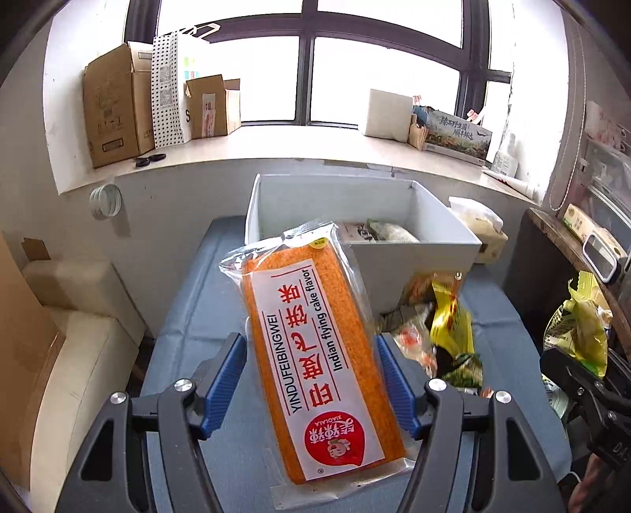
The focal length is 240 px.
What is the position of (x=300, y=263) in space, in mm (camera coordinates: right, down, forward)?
(-6, -6, 134)

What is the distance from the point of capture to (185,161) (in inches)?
16.79

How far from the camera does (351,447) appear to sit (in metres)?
0.09

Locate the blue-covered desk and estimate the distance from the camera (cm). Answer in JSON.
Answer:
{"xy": [189, 300], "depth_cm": 31.7}

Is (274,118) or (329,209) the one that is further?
(274,118)

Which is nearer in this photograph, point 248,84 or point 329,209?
point 329,209

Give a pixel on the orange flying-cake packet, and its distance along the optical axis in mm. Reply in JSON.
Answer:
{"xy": [316, 355], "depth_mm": 108}

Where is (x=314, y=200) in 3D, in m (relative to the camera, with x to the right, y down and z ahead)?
(0.007, -0.127, 0.408)

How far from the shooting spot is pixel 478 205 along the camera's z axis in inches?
14.54

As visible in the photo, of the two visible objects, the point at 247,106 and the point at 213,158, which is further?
the point at 247,106

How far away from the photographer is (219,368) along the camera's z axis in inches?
3.46

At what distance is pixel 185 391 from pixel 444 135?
912 millimetres

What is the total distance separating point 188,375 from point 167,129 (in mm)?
719

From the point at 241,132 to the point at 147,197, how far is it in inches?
15.88

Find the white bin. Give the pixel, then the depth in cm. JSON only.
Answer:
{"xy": [410, 253], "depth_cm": 24.6}

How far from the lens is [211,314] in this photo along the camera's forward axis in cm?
30.2

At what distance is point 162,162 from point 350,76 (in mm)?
791

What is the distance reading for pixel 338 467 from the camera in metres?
0.08

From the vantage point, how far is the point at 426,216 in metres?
0.38

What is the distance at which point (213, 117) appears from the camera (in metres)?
0.60
